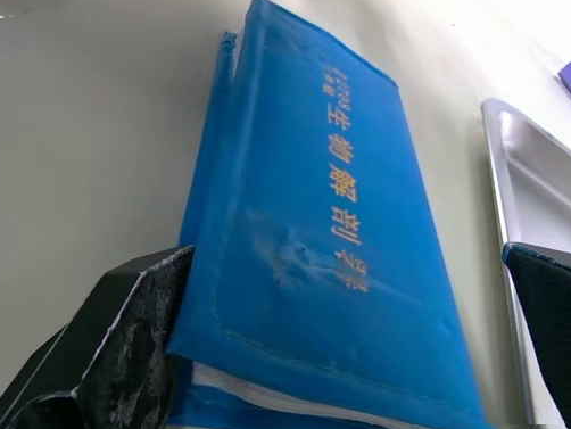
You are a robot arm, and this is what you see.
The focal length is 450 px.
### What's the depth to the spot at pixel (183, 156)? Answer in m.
0.136 metres

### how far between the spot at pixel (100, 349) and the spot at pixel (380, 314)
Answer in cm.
6.6 centimetres

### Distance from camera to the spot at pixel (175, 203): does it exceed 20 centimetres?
no

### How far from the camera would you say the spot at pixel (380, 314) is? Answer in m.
0.106 metres

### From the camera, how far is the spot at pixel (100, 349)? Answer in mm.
61 millimetres

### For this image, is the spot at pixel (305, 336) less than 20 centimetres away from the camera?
yes

